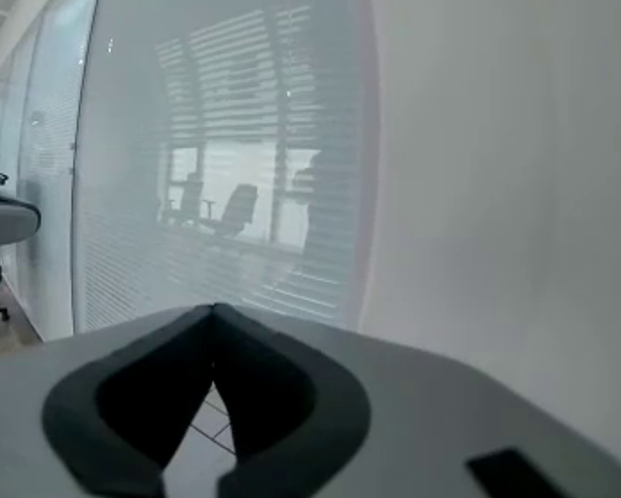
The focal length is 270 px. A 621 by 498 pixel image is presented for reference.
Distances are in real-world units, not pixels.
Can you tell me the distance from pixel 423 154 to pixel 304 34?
300 millimetres

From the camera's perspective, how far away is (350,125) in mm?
422

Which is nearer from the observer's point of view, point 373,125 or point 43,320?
point 373,125

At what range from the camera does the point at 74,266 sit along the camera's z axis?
0.835 meters

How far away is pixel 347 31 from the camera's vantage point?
0.380 metres

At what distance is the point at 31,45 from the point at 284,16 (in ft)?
6.853

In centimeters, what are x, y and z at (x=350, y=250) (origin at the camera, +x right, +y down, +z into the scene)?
(6.6, 0.4, 46.7)

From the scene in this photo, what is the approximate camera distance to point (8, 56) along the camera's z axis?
3.320 feet

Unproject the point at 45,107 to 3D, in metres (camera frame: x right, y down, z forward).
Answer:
(-1.325, -0.666, 0.781)

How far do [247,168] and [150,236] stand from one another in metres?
0.354

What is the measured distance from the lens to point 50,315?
1022mm

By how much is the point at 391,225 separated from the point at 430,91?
8.24 inches

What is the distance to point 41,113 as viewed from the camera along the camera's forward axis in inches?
31.59

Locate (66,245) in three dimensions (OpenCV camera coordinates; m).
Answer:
(-0.996, 0.050, 0.834)

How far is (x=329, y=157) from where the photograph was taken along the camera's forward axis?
0.446 meters

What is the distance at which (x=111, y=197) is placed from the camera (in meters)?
0.670

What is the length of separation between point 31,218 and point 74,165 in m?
1.005

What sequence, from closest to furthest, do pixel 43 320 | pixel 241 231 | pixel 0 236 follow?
pixel 0 236
pixel 241 231
pixel 43 320

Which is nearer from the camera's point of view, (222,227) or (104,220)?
(222,227)

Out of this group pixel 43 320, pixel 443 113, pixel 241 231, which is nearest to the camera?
pixel 443 113

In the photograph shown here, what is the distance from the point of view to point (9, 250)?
126.9cm

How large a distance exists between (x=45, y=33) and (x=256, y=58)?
1.712 m

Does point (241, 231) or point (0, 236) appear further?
point (241, 231)
